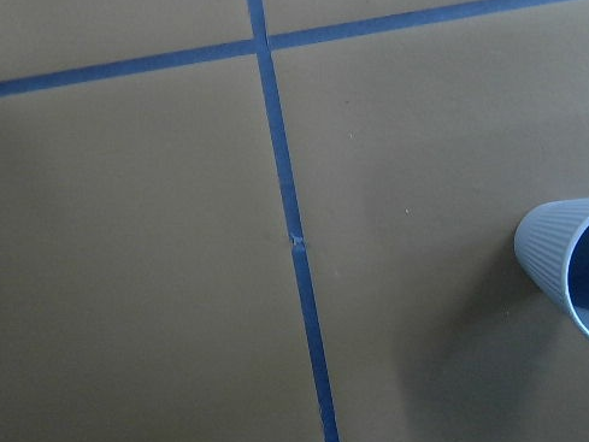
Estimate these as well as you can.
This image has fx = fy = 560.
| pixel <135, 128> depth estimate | 377 mm |
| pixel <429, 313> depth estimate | 382 mm |
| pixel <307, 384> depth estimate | 389 mm |
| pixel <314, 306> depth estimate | 384 mm |
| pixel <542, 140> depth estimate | 369 mm |
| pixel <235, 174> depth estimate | 378 mm |
